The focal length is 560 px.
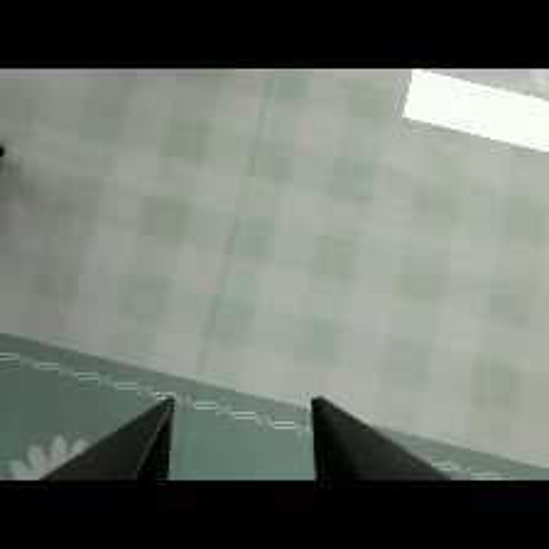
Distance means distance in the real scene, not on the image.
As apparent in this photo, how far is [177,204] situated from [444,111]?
0.27 metres

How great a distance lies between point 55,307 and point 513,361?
406 mm

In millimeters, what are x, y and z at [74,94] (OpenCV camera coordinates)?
(-151, -195, 521)

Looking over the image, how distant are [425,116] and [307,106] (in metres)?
0.11

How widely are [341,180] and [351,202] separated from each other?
0.02m

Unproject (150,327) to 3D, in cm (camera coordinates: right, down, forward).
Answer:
(-7.7, 2.0, 49.4)

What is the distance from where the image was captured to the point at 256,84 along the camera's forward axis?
0.53 metres

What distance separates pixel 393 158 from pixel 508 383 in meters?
0.23

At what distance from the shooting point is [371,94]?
20.73 inches

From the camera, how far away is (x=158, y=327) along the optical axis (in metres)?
0.49

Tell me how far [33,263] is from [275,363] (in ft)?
0.77

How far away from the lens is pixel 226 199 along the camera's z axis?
1.681 feet

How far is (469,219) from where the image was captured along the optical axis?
20.18 inches

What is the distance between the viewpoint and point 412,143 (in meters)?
0.52

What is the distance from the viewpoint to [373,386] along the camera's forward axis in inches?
19.29

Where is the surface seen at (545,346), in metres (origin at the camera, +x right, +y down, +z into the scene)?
(0.271, 0.037, 0.498)

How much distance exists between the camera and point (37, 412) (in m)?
0.48

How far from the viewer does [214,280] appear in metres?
0.50
